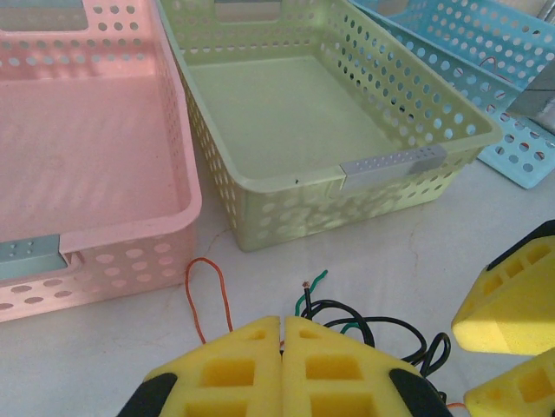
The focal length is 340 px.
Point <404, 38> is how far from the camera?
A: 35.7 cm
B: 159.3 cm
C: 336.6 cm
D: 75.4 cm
A
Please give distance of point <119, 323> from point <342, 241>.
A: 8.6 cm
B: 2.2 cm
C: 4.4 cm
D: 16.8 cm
D
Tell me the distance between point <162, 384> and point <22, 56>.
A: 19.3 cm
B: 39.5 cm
B
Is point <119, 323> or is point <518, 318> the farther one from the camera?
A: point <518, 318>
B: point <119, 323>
B
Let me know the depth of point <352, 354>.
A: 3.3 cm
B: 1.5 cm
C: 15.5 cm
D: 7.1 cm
D
